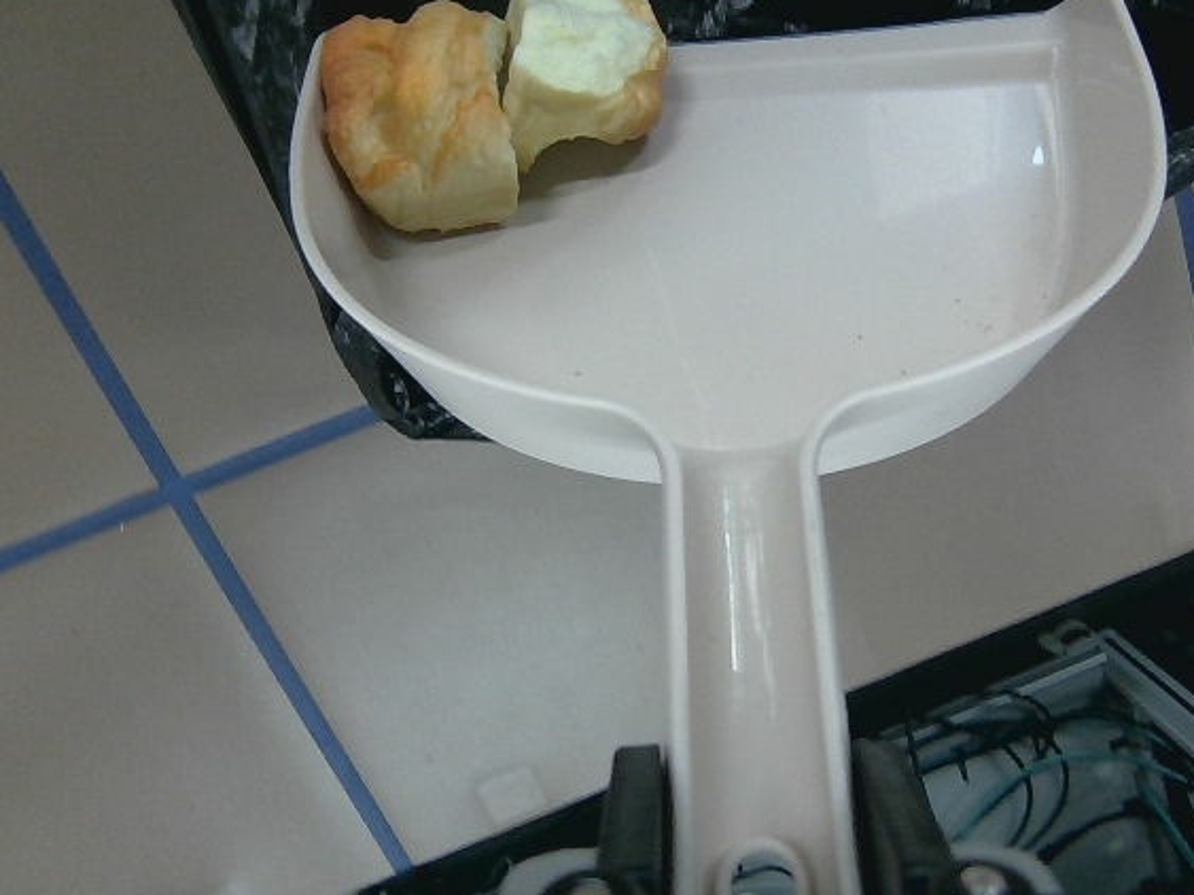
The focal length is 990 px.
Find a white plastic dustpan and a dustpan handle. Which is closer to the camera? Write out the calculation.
White plastic dustpan: at (751, 302), depth ≈ 25.6 cm
Dustpan handle: at (756, 694), depth ≈ 16.0 cm
Compare the depths: 16.0 < 25.6
Closer: dustpan handle
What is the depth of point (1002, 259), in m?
0.254
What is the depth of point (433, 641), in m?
0.500
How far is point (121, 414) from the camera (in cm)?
43.1
